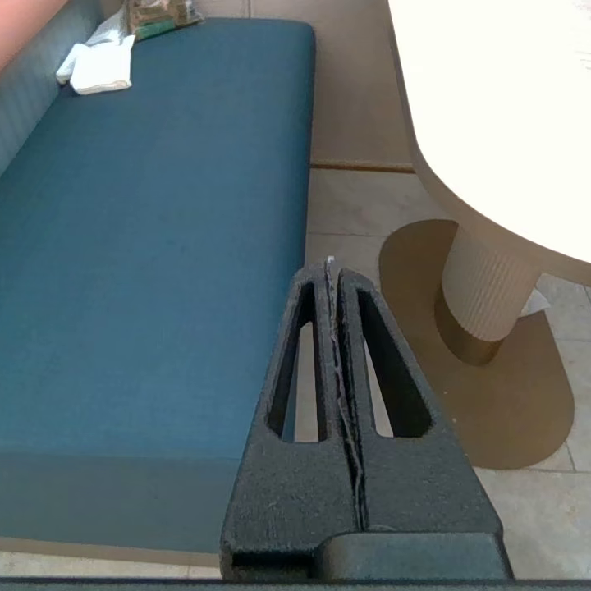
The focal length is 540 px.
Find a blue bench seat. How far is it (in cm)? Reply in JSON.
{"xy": [121, 246], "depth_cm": 79.1}
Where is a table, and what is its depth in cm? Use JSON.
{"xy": [573, 123], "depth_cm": 46.7}
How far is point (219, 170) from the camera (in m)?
0.92
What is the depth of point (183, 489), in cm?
63.7
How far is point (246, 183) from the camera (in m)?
0.89
